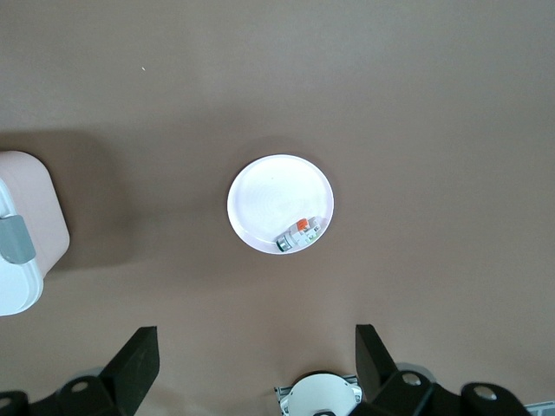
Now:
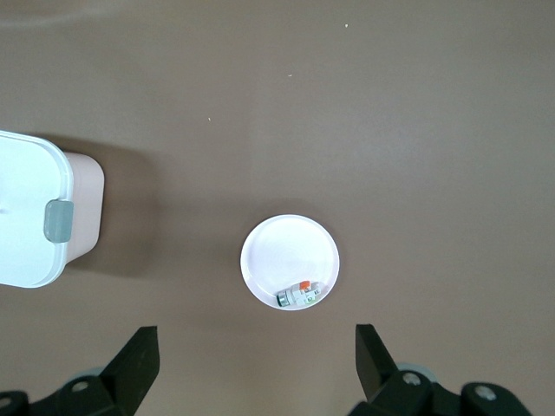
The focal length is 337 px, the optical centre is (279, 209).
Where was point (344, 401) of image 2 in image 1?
[364, 317]
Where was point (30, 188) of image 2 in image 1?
out of view
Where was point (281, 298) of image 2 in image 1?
[281, 243]
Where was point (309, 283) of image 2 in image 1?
[306, 221]
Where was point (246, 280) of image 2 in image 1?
[240, 234]
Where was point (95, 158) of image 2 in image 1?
[26, 150]
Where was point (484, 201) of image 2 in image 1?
[474, 87]
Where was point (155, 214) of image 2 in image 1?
[121, 193]
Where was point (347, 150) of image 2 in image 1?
[313, 65]
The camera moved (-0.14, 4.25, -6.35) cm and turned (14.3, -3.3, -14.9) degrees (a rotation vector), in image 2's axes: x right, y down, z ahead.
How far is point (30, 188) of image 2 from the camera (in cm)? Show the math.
In image 1: out of view, so can't triangulate
Depth ≈ 50.1 cm
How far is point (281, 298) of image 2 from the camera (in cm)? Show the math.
In image 1: (281, 243)
Lens distortion: small
Without the rotation = (281, 243) rotated by (-14.3, 3.3, 14.9) degrees = (280, 333)
Parallax in y = 333 − 298 = 35 px
Pixels from centre = 333 − 209 = 124 px
Depth = (focal length × move down − pixels from centre × move ahead) ÷ parallax = (337 × 4.25 − 124 × (-6.35)) ÷ 35 = (1432.25 − (-787.4)) ÷ 35 = 2219.65 ÷ 35 = 63.4 cm
